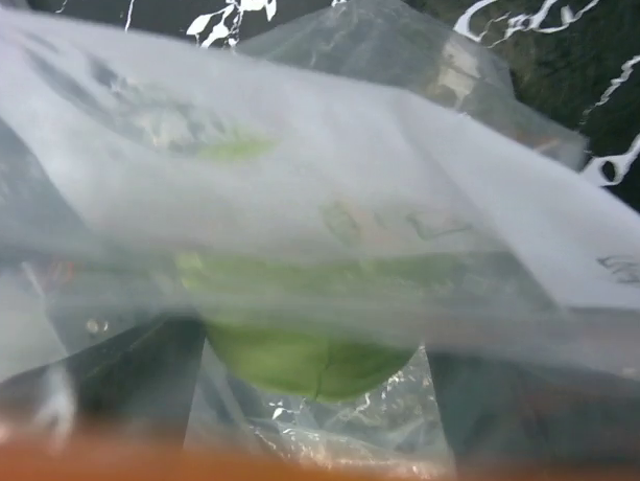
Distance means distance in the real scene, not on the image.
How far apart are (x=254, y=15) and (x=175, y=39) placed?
1.95 inches

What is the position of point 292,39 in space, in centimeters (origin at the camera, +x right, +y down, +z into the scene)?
(-1.2, -8.8, 18.0)

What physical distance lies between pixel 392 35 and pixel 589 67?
0.230 feet

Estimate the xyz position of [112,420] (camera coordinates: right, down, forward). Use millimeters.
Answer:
(-39, 34, 76)

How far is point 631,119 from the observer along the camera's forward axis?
13.2cm

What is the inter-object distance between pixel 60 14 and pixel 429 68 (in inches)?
8.90

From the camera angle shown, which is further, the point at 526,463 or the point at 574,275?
the point at 574,275

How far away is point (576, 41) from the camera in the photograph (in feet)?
0.441

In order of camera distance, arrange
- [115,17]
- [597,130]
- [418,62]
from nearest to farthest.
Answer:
[597,130] → [418,62] → [115,17]

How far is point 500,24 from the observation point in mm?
143

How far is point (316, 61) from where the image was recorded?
0.581 ft

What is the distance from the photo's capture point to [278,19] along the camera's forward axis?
0.594 feet

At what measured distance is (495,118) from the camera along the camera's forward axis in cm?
15.0

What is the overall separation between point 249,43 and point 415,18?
0.077m

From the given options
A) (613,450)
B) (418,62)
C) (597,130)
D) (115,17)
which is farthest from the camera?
(115,17)

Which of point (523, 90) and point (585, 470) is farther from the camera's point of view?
point (523, 90)

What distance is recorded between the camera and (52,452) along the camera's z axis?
61 mm

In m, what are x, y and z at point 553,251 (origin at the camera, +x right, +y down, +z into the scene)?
(0.083, 0.004, 0.143)

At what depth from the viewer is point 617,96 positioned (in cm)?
13.3

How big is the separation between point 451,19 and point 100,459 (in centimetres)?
16.8

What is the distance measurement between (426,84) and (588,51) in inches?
2.09

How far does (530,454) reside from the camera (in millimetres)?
71

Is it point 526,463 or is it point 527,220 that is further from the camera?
point 527,220
